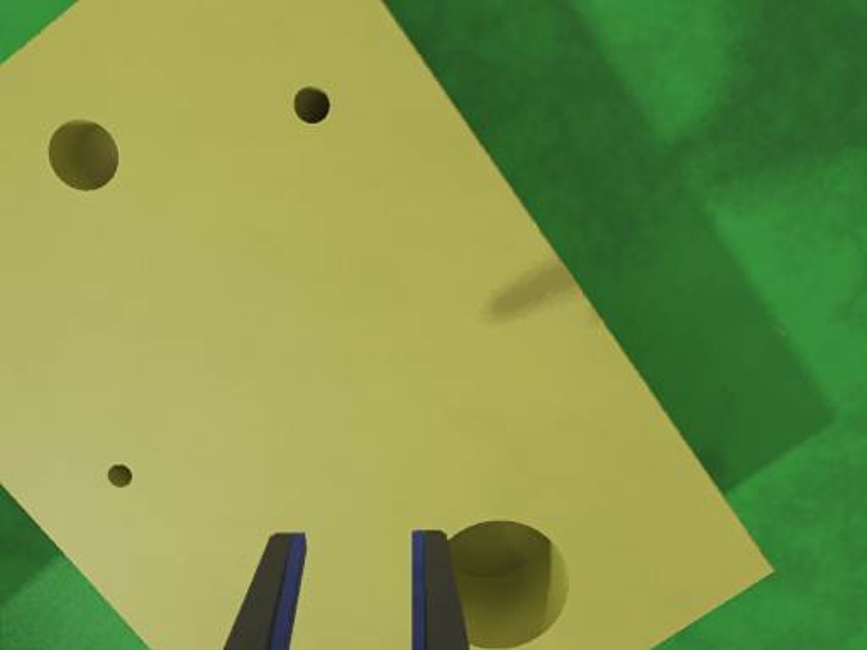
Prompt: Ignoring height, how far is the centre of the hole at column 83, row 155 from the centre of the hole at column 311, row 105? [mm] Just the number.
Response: 51

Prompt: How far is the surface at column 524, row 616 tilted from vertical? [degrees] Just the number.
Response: 0

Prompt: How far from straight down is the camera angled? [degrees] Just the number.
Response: 11

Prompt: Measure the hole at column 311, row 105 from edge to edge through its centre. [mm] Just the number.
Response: 8

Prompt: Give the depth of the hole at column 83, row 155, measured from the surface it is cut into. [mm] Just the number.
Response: 14

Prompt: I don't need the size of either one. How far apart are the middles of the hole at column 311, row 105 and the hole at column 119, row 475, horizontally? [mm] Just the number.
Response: 98

